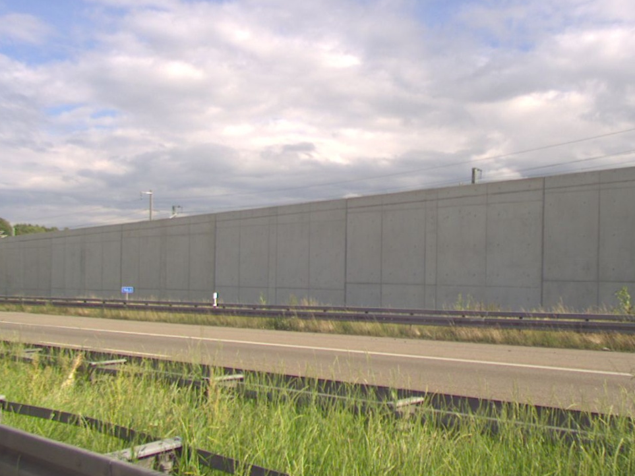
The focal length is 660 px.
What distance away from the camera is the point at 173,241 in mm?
41283

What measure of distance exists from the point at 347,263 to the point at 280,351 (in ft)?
50.5

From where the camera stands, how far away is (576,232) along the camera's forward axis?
24120 millimetres

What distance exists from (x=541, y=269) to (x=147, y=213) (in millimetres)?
62737

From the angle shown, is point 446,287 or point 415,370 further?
point 446,287

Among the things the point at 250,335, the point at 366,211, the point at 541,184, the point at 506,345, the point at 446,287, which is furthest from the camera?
the point at 366,211

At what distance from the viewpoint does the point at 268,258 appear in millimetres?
35453

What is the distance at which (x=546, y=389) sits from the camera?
1008 centimetres

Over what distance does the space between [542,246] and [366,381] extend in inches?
639

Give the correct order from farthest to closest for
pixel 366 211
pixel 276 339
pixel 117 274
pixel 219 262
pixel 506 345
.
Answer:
pixel 117 274, pixel 219 262, pixel 366 211, pixel 276 339, pixel 506 345

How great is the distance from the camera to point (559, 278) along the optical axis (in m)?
24.5

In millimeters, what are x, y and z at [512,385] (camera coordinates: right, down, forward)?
(3167, 2320, 10397)

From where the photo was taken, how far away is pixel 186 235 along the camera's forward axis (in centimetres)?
4042

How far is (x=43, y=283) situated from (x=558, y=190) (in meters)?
41.8

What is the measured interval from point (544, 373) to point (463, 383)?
236 cm

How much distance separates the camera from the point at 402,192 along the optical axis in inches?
1162

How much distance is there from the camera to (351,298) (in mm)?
31303

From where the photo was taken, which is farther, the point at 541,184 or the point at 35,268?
the point at 35,268

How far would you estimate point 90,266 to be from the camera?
157ft

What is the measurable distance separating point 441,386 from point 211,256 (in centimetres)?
2958

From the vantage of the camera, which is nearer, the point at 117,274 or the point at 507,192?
the point at 507,192

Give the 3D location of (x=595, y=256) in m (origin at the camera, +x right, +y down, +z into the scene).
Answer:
(10.21, 0.65, 23.63)

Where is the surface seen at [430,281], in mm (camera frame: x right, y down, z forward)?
(4937, 1834, 28358)
